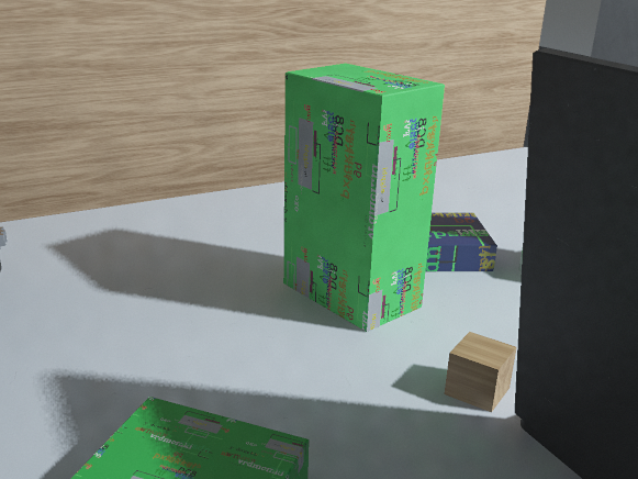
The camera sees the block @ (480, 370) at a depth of 448 millimetres.
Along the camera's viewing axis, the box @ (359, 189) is 504 millimetres out.
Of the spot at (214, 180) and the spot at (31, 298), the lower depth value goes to the spot at (31, 298).
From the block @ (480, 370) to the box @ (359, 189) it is 148 millimetres.
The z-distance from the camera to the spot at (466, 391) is 459 millimetres.
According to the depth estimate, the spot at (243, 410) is 446 millimetres from the camera.
